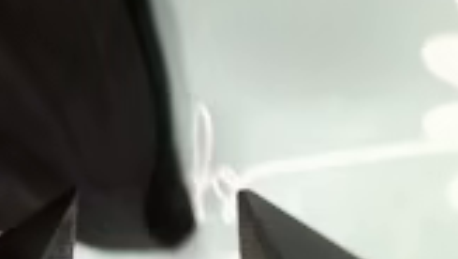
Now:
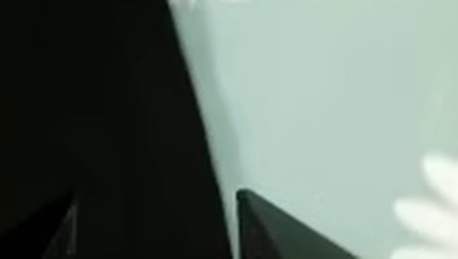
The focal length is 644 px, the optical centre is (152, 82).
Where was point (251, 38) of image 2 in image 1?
out of view
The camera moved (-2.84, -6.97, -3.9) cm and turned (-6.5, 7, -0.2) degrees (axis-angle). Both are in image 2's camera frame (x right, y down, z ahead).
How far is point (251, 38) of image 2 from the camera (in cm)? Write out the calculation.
In image 1: out of view, so can't triangulate
Estimated depth ≈ 22.3 cm
